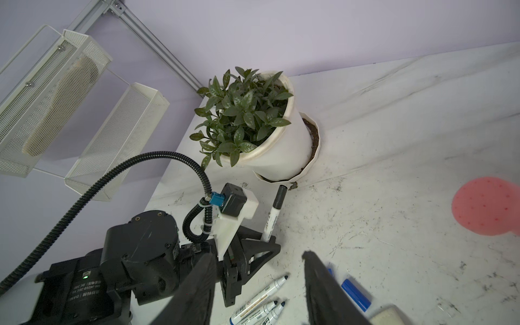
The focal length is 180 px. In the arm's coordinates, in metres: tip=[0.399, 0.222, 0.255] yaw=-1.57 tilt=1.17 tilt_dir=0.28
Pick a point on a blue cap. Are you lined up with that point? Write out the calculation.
Blue cap: pixel (360, 299)
Spot straight below the gripper: (345, 282)
Error right in the picture ≈ 0.014 m
Error up in the picture ≈ -0.018 m
Picture right, in the arm's axes = (cos(yaw), sin(yaw)) = (cos(-1.57), sin(-1.57)) = (0.001, -1.000)
Picture up, in the arm's axes = (-sin(yaw), cos(yaw)) = (1.000, 0.001)
Move = error right * picture right + error up * picture up = 0.014 * (0.001, -1.000) + (-0.018) * (1.000, 0.001) = (-0.018, -0.014) m
Goal = tip + move = (0.399, 0.222) + (-0.018, -0.014) = (0.381, 0.208) m
Distance to move = sqrt((-0.018)^2 + (-0.014)^2) = 0.023 m
Lined up (within 0.02 m)? 0.023 >= 0.02, so no
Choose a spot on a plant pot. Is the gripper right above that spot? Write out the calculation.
Plant pot: pixel (279, 158)
Spot straight below the gripper: (345, 282)
Error right in the picture ≈ -0.042 m
Error up in the picture ≈ 0.158 m
Picture right, in the arm's axes = (cos(yaw), sin(yaw)) = (cos(-1.57), sin(-1.57)) = (0.001, -1.000)
Picture up, in the arm's axes = (-sin(yaw), cos(yaw)) = (1.000, 0.001)
Move = error right * picture right + error up * picture up = -0.042 * (0.001, -1.000) + 0.158 * (1.000, 0.001) = (0.158, 0.042) m
Goal = tip + move = (0.399, 0.222) + (0.158, 0.042) = (0.557, 0.264) m
Distance to move = sqrt(0.158^2 + 0.042^2) = 0.163 m
Lined up (within 0.02 m)? 0.163 >= 0.02, so no
